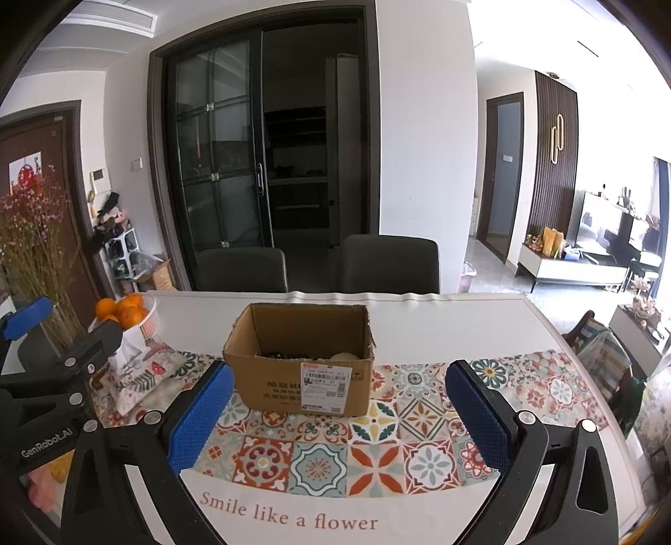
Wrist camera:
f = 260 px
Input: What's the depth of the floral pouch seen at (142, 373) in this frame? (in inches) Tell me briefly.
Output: Approximately 16.8 in.
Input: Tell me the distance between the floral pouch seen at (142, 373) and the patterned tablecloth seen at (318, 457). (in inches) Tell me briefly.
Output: Straight line: 16.4 in.
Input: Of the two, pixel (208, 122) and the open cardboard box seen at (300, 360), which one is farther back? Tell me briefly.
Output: Farther: pixel (208, 122)
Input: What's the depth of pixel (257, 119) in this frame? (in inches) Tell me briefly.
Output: The depth is 50.9 in.
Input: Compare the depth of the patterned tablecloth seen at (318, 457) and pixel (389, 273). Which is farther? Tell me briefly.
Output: Pixel (389, 273).
